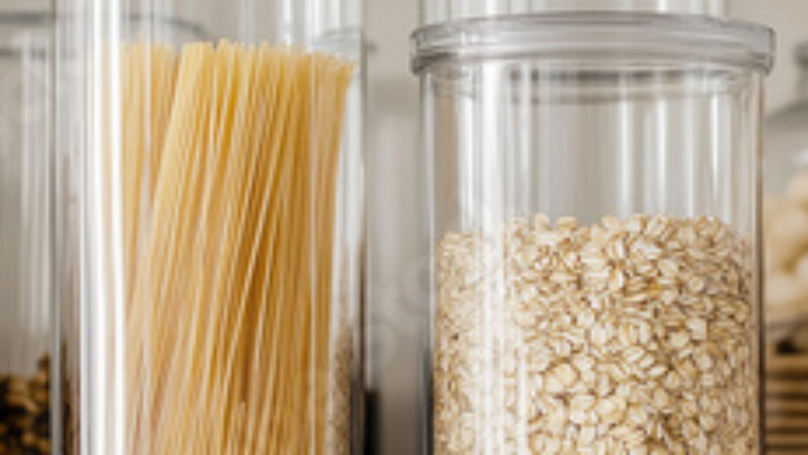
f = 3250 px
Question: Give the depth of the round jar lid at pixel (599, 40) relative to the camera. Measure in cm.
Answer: That's 124 cm.

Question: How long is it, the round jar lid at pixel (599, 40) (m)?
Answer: I'd guess 0.14 m.

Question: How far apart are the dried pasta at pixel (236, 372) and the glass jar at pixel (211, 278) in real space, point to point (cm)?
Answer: My estimate is 4 cm.

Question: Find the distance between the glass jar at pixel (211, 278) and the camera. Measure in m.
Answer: Its depth is about 1.20 m.

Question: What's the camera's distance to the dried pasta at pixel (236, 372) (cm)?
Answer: 120 cm from the camera.

